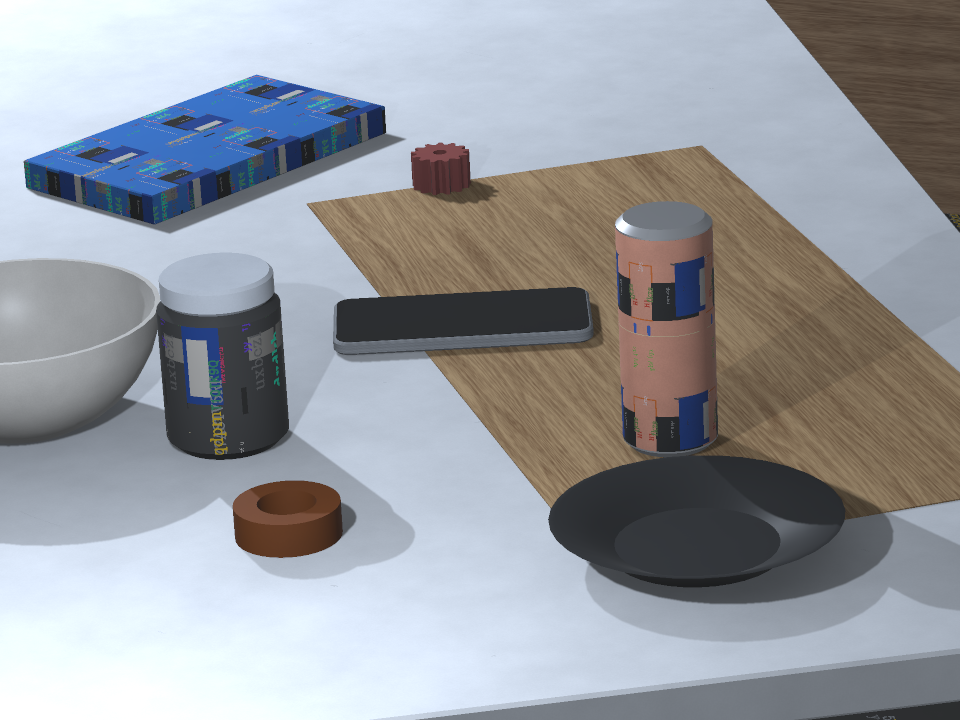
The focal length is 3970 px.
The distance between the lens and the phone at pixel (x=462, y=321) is 2.4 m.
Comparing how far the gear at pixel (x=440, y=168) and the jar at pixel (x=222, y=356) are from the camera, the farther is the gear.
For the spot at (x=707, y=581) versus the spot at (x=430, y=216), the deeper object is the spot at (x=430, y=216).
